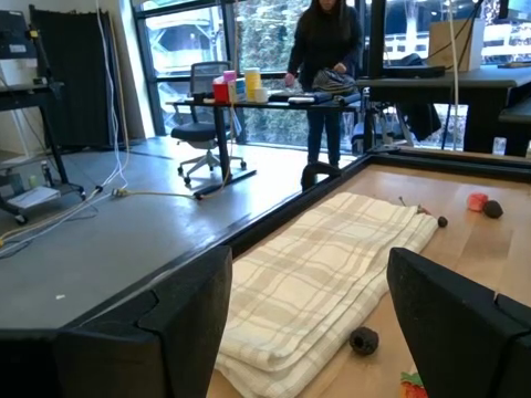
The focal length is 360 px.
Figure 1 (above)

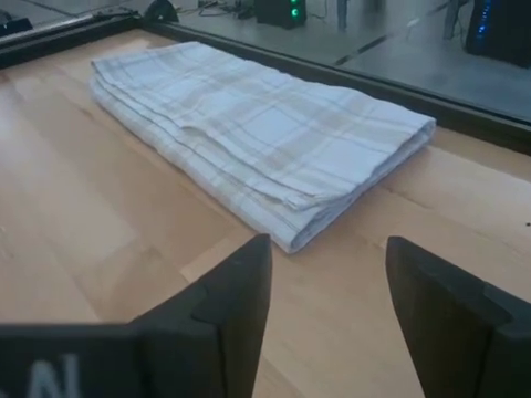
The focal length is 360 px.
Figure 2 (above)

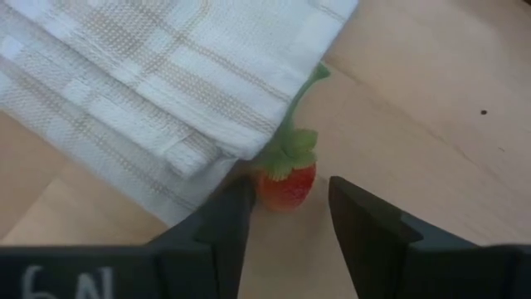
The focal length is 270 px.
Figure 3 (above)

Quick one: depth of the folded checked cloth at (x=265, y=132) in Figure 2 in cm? 29cm
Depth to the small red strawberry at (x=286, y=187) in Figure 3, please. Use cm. 10cm
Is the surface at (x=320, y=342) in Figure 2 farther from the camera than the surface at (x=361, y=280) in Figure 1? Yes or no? no
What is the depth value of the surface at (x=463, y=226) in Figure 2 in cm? 22cm
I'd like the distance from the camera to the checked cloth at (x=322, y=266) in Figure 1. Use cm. 37cm
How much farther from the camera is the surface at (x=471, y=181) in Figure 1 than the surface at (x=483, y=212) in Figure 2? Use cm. 42cm
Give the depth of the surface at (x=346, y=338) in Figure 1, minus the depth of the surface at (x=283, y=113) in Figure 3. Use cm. 21cm
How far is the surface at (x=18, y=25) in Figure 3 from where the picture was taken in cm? 9cm
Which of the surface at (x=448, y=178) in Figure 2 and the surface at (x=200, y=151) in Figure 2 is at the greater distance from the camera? the surface at (x=200, y=151) in Figure 2
